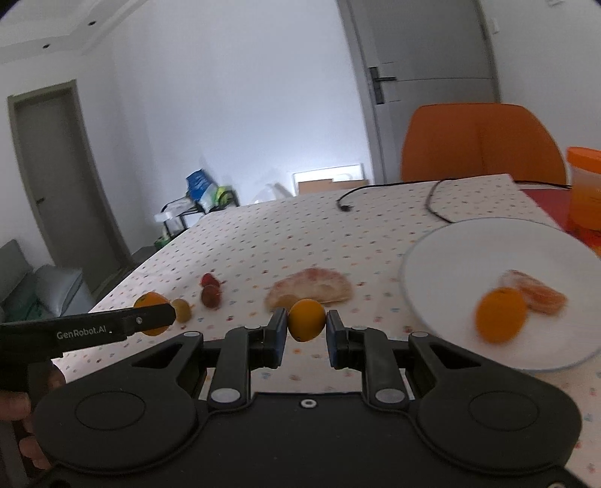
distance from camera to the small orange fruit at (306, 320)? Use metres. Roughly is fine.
~0.12 meters
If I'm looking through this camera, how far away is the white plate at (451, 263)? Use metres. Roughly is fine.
~0.25 meters
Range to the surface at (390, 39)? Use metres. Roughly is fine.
~1.24 meters
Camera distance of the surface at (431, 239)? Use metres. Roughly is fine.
~0.26 meters
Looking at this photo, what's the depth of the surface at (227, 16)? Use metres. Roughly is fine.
~1.36 meters
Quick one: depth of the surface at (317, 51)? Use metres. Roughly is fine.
~1.39 meters
